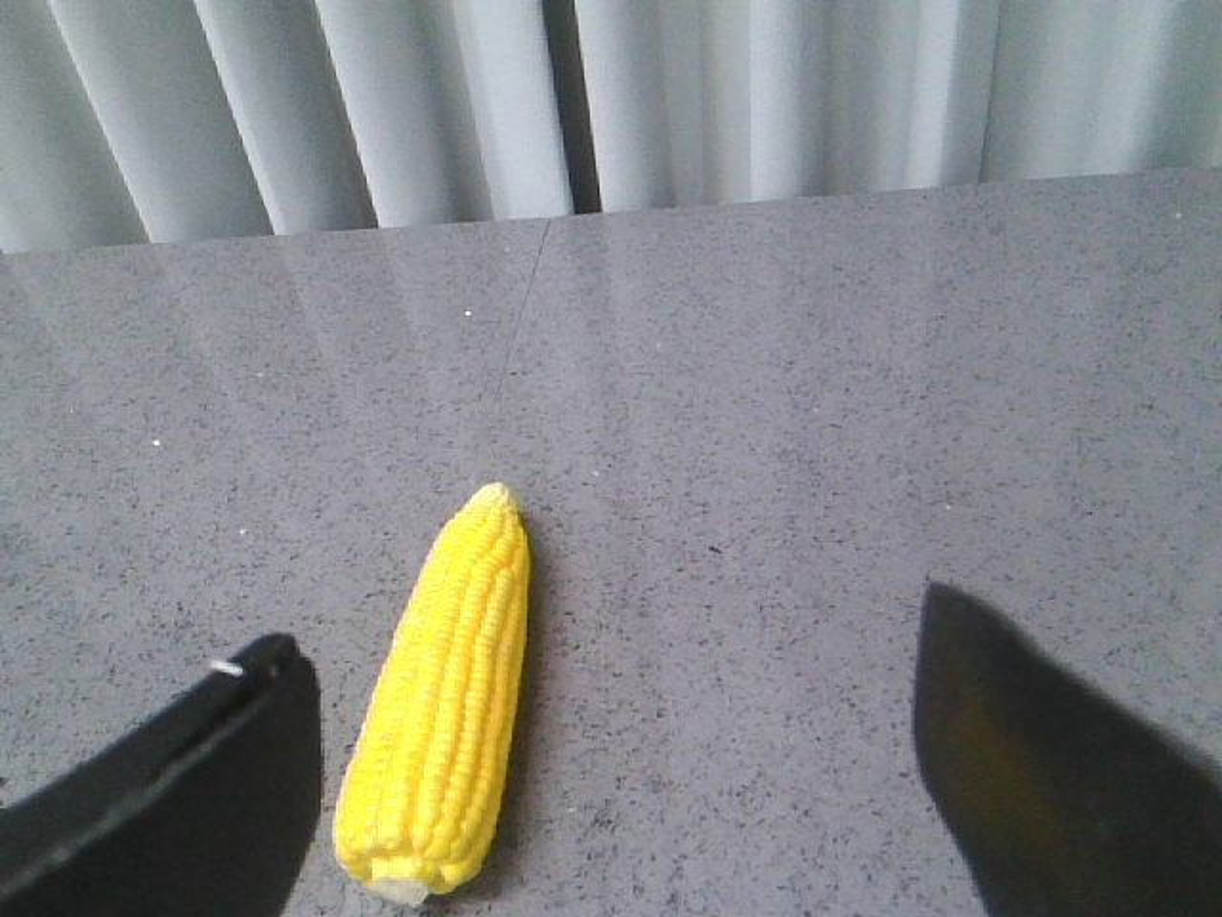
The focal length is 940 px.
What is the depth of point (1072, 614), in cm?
36.8
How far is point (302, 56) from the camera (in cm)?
68.5
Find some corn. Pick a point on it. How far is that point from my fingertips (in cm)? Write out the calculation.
Where the fingertips would meet: at (628, 694), depth ≈ 11.7 cm
Corn: at (417, 807), depth ≈ 28.8 cm
Ahead = object depth - fingertip depth = 28.8 - 11.7 = 17.1 cm
Right of the fingertips ≈ -6.0 cm
Down from the fingertips ≈ 8.1 cm
Distance = √(ahead² + right² + down²) = √(17.1² + (-6.0)² + 8.1²) = 19.8 cm
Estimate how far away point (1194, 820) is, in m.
0.070
